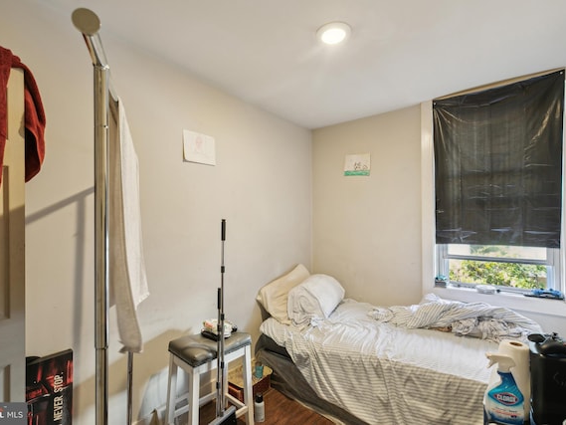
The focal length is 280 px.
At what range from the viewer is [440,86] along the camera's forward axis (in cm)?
223

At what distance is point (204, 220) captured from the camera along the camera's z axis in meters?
2.05

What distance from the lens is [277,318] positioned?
92.2 inches

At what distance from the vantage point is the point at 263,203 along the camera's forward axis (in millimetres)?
2596

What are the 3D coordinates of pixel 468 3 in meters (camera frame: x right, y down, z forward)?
(0.89, -1.01, 1.36)

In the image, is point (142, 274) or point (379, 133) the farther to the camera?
point (379, 133)

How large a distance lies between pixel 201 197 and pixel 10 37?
1.23 metres

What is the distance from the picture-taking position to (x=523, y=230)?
2.15 metres

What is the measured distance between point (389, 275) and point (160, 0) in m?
2.69

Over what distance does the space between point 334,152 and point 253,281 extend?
5.39ft

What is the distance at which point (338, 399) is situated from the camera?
5.90 feet

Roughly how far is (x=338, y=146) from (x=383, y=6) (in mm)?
1713

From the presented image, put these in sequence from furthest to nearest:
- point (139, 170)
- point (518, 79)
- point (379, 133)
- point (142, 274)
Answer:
point (379, 133), point (518, 79), point (139, 170), point (142, 274)

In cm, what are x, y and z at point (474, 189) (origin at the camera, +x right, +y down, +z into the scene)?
(158, -19, 233)

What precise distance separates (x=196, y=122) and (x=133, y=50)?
1.80ft

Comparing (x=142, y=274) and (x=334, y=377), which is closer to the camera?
(x=142, y=274)

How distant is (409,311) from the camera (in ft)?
7.28

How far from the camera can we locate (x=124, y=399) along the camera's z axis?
1575 millimetres

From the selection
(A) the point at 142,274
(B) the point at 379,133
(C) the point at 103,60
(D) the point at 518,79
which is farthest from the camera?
(B) the point at 379,133

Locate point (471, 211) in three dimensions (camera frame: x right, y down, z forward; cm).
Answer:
(156, -1, 235)

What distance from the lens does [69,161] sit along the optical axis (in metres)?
1.37

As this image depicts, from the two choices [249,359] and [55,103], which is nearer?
[55,103]

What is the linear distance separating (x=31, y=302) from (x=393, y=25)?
2268 millimetres
